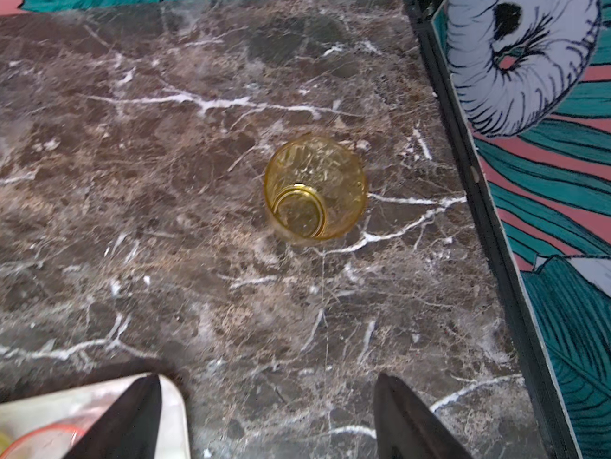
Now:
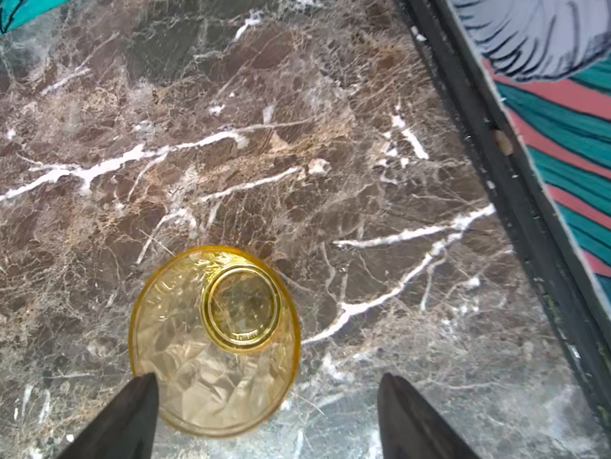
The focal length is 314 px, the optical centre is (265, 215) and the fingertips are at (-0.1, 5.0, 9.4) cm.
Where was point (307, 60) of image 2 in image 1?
[367, 81]
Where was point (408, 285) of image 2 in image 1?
[408, 232]
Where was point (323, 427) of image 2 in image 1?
[337, 310]
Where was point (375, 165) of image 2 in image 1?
[398, 154]
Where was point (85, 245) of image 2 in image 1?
[192, 148]
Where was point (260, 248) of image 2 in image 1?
[316, 184]
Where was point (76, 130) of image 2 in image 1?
[204, 75]
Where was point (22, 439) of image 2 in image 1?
[106, 271]
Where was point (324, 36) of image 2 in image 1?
[379, 71]
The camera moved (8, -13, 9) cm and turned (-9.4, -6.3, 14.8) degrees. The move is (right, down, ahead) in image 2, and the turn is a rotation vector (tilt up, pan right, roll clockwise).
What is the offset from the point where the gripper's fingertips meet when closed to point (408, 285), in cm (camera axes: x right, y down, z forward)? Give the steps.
Same point in image 1: (408, 232)
Lens distortion: small
With the camera's turn undone = (408, 232) rotated by (9.4, 6.3, -14.8) degrees = (447, 136)
Disparity in y = 136 − 285 = -149 px
Pixels from centre = 136 − 215 = -79 px
Depth = (focal length × move down − pixels from centre × move ahead) / disparity = (314 × (-13) − (-79) × 9) / (-149) = (-4082 − (-711)) / (-149) = -3371 / (-149) = 22.6 cm
Right of the camera ≈ 10.3 cm
Down from the camera ≈ 4.7 cm
From the fingertips = (right, down, depth) − fingertips = (10.3, 4.7, 22.6) − (-0.1, 5.0, 9.4) = (10.4, -0.3, 13.2) cm
Between the fingers? no
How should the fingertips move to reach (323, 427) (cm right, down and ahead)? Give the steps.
Same point in image 1: (337, 310)
Lens distortion: small
With the camera's turn undone = (337, 310) rotated by (9.4, 6.3, -14.8) degrees = (387, 233)
Disparity in y = 233 − 427 = -194 px
Pixels from centre = 233 − 215 = 18 px
Depth = (focal length × move down − pixels from centre × move ahead) / disparity = (314 × (-13) − 18 × 9) / (-194) = (-4082 − 162) / (-194) = -4244 / (-194) = 21.9 cm
Right of the camera ≈ 4.0 cm
Down from the camera ≈ 13.8 cm
From the fingertips = (right, down, depth) − fingertips = (4.0, 13.8, 21.9) − (-0.1, 5.0, 9.4) = (4.1, 8.8, 12.5) cm
Between the fingers? no
